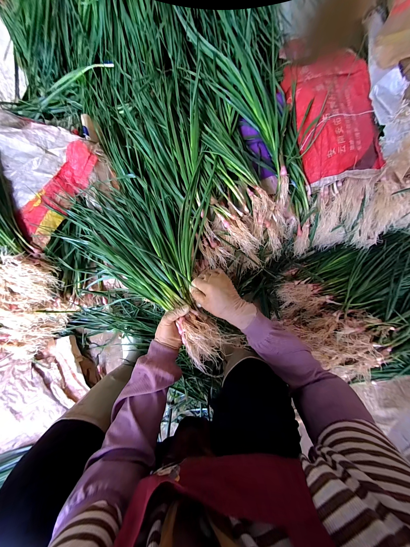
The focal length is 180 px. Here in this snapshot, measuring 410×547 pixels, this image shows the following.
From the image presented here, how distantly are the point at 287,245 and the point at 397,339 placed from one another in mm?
433

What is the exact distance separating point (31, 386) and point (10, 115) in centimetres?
86.4

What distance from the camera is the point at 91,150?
49.6 centimetres

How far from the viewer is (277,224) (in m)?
0.519

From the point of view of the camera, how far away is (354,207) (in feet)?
1.642

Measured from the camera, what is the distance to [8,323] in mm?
506

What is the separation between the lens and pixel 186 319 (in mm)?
376

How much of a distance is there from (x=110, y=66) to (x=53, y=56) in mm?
284

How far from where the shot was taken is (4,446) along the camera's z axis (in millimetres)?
593

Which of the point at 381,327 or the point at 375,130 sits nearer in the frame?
the point at 375,130

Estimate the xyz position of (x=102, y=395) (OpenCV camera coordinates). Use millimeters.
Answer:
(-234, 278, 413)

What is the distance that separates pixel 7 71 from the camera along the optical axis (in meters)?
0.670

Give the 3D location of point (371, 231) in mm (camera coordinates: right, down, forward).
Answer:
(502, -127, 547)

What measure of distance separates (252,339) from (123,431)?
26.8 cm

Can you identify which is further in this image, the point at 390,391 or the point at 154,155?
the point at 390,391

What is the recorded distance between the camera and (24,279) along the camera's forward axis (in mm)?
469

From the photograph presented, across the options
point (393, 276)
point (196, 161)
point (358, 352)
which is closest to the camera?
point (196, 161)

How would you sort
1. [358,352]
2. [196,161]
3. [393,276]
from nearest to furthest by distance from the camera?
[196,161]
[358,352]
[393,276]

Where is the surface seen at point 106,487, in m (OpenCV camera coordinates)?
(-0.129, 0.278, 0.237)

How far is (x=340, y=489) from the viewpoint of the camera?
0.163 metres

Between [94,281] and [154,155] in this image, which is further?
[94,281]

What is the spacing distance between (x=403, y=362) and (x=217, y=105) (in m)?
1.001

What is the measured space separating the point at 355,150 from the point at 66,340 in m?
1.031
